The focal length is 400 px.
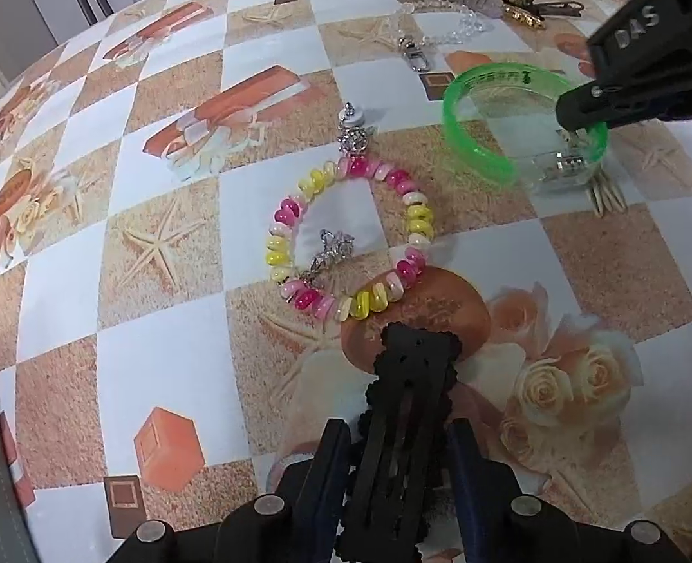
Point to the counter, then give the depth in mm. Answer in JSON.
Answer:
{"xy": [188, 101], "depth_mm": 211}

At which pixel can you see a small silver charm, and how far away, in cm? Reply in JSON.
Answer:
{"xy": [329, 251], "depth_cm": 15.2}

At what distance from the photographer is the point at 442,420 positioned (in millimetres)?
118

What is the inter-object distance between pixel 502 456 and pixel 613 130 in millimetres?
187

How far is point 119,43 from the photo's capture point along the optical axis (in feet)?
0.886

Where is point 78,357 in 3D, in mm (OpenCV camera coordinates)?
(-122, 29, 148)

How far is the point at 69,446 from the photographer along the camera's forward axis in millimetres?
131

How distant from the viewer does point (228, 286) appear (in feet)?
0.500

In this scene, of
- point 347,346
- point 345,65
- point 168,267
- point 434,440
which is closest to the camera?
point 434,440

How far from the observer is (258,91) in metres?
0.205

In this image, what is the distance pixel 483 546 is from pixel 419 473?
0.048 meters

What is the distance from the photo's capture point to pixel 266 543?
6.4 centimetres

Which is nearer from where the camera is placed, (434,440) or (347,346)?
(434,440)

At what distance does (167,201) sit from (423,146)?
0.403 ft

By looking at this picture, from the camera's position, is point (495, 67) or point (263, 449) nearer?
point (263, 449)

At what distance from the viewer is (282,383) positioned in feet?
0.439

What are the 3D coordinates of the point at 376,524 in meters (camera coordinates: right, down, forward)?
(0.007, 0.071, 0.101)

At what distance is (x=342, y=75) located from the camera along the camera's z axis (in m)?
0.204

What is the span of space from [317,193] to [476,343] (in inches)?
3.52

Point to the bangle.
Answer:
(477, 143)
